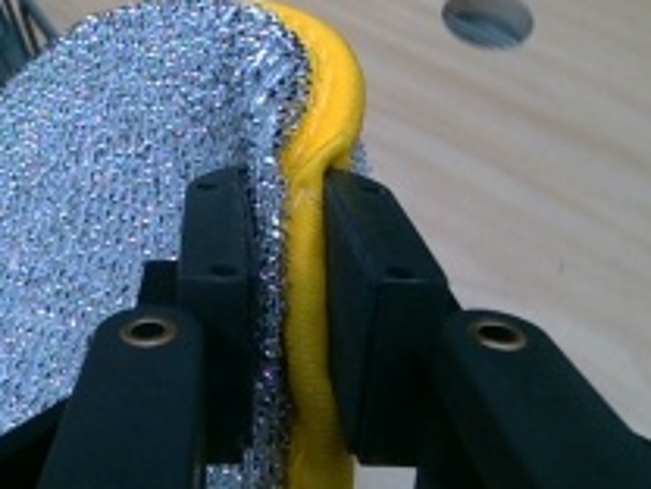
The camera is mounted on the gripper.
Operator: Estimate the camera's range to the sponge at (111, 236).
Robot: 0.112 meters
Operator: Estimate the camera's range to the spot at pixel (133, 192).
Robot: 0.112 meters
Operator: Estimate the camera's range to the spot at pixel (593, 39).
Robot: 0.389 meters
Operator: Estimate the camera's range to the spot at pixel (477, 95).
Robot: 0.361 meters
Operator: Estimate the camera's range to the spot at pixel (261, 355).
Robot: 0.088 meters
